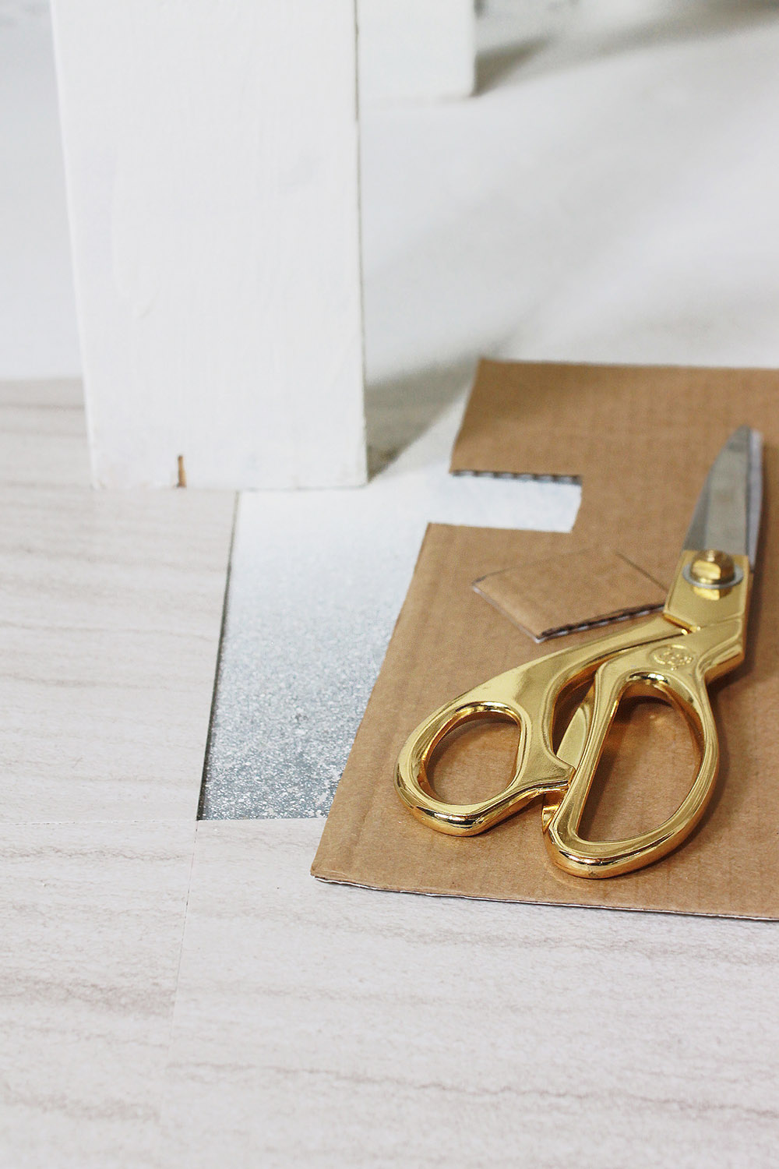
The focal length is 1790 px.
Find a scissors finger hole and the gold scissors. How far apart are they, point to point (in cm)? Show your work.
Scissors finger hole: at (641, 768), depth ≈ 60.5 cm
Gold scissors: at (608, 679), depth ≈ 60.3 cm
Offset across the image ≈ 3.2 cm
Depth offset = 60.5 - 60.3 = 0.2 cm
Straight-line distance = √(offset across the image² + depth offset²) = √(3.2² + 0.2²) = 3.2 cm
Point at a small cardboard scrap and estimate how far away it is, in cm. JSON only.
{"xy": [571, 593], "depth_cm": 69.2}
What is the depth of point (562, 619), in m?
0.675
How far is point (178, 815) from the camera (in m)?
0.600
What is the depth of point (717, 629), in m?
0.636
